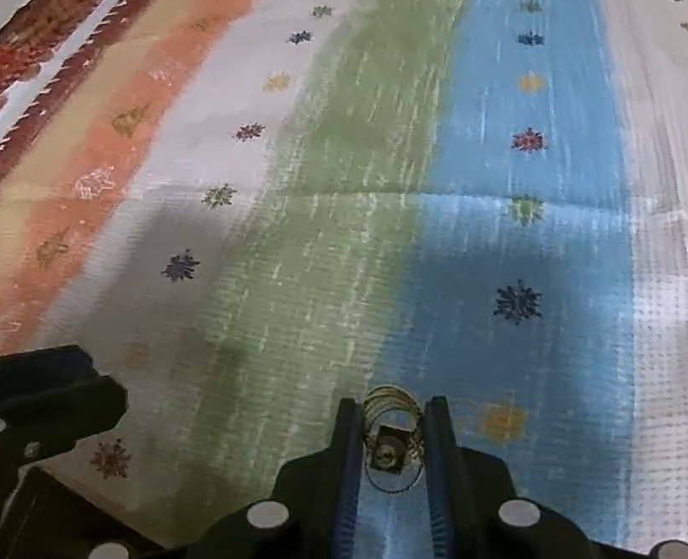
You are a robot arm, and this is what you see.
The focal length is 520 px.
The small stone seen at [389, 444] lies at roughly 120mm from the camera.
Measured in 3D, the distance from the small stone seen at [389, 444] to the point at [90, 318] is 244mm.
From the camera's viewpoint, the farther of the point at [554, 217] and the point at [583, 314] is the point at [554, 217].
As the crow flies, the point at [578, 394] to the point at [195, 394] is 185mm.
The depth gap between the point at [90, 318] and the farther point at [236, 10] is 186mm.
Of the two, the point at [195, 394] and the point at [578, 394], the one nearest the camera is the point at [578, 394].
